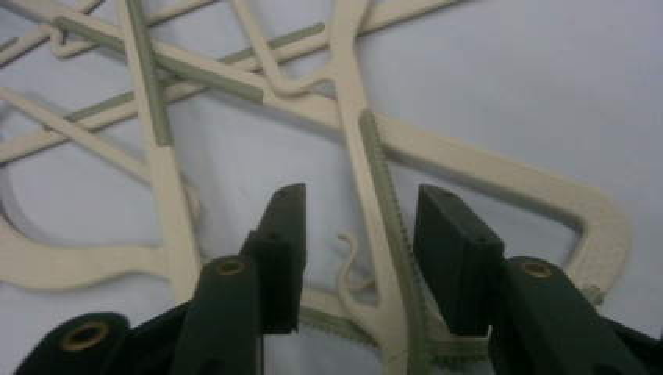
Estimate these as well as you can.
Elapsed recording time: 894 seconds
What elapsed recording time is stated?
The stated elapsed recording time is 894 seconds.
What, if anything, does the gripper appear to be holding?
Nothing appears to be held
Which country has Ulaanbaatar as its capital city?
Mongolia
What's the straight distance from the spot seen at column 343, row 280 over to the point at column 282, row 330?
0.043 meters
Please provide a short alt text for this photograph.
Several beige hangers with greyish-green ridged strips lie in a jumble on a pale surface beneath a robotic gripper.
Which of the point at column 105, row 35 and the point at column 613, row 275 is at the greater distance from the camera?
the point at column 105, row 35
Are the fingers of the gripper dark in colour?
Yes, the fingers of the gripper are dark.
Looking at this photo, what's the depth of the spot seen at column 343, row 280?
0.115 meters
